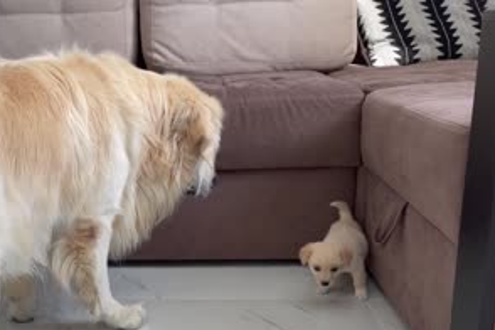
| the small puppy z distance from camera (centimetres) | 295 |
